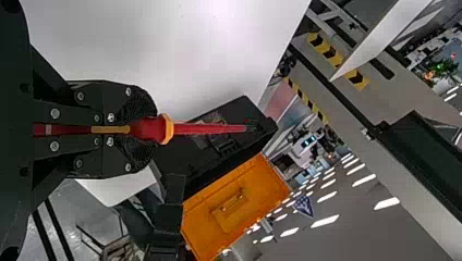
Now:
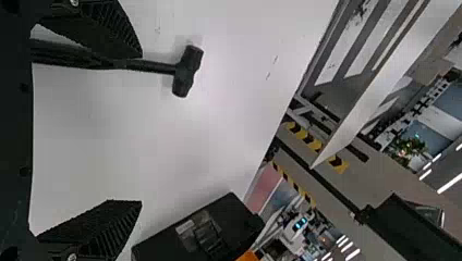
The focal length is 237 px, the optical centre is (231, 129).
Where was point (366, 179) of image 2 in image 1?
[385, 98]
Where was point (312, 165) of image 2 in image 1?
[330, 79]
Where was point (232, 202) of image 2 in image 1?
[245, 105]
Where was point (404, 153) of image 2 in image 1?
[431, 76]
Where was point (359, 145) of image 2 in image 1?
[385, 60]
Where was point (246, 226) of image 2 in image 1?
[259, 128]
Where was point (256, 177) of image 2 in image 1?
[269, 93]
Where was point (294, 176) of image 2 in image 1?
[309, 92]
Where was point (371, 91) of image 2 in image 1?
out of view
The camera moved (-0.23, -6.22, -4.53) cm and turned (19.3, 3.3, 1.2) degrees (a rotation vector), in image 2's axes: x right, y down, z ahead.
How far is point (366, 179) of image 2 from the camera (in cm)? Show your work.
Match in image 1: (385, 98)
Lens distortion: small
Without the rotation = (385, 98) rotated by (-19.3, -3.3, -1.2) degrees = (368, 175)
Parallax in y = 175 − 179 = -4 px, too small to triangulate
Estimated depth ≈ 251.6 cm
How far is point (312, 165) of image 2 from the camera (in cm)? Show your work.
Match in image 1: (330, 79)
Lens distortion: small
Without the rotation = (330, 79) rotated by (-19.3, -3.3, -1.2) degrees = (313, 158)
Parallax in y = 158 − 165 = -7 px, too small to triangulate
Estimated depth ≈ 143.9 cm
